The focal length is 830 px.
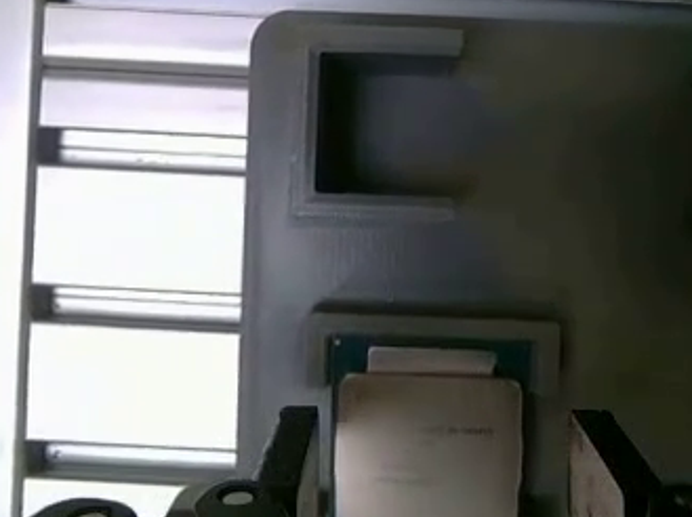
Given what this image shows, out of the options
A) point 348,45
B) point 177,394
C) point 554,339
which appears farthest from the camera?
point 177,394

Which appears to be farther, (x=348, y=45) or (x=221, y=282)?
(x=221, y=282)

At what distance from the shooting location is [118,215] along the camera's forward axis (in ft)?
0.690

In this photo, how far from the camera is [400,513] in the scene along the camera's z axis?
7.63 inches

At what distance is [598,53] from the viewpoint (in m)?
0.195

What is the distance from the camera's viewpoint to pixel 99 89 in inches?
8.15

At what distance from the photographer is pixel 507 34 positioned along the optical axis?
0.640ft

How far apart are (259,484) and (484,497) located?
0.085 meters

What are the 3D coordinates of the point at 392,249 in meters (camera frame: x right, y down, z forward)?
(0.011, -0.003, 0.201)

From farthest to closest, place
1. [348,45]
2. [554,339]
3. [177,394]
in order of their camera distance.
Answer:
[177,394] > [554,339] > [348,45]

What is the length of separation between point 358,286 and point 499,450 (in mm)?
50

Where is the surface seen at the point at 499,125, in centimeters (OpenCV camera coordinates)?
(3.7, -3.2, 19.7)

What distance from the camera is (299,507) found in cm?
12.7

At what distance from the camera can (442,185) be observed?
199mm

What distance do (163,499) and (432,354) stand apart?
0.081 meters

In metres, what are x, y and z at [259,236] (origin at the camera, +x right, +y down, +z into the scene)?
(-0.021, -0.006, 0.202)

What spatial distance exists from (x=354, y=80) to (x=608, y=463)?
107 mm

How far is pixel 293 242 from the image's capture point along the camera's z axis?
0.201m

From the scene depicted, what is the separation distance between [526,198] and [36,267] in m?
0.123

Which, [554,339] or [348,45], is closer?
[348,45]

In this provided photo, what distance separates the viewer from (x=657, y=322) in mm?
201

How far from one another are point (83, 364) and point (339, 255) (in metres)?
0.071
